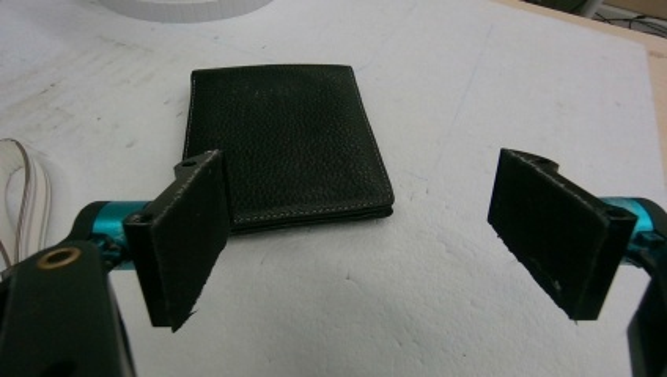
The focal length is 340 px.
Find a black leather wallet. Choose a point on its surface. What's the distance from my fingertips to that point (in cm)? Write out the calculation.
Where the fingertips would meet: pixel (360, 208), depth ≈ 11.2 cm
Black leather wallet: pixel (279, 113), depth ≈ 18.4 cm
Forward = object depth - fingertip depth = 18.4 - 11.2 = 7.2 cm
Right of the fingertips ≈ -3.8 cm
Down from the fingertips ≈ -4.6 cm
Distance = √(forward² + right² + down²) = √(7.2² + (-3.8)² + (-4.6)²) = 9.4 cm
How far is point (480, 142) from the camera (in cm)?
20.3
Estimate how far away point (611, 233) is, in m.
0.066
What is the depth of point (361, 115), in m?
0.187
